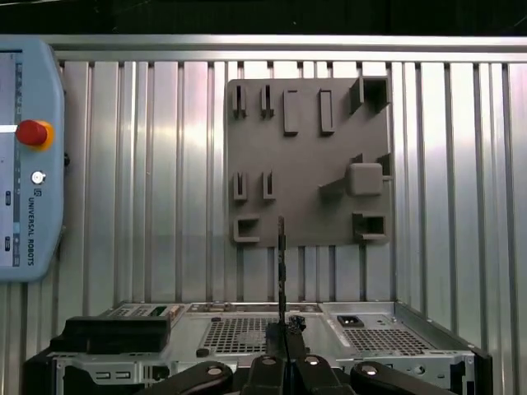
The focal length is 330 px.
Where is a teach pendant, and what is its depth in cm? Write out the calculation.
Pixel: (24, 164)
Edges: (32, 37), (32, 281)
Span in the image = 281 − 37 = 244 px
Actual span ≈ 29.0 cm
Distance = focal length × actual span ÷ span in the image = 330 × 29.0 ÷ 244 = 39.2 cm
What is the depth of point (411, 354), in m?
0.258
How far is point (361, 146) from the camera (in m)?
0.422
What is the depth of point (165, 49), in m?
0.434
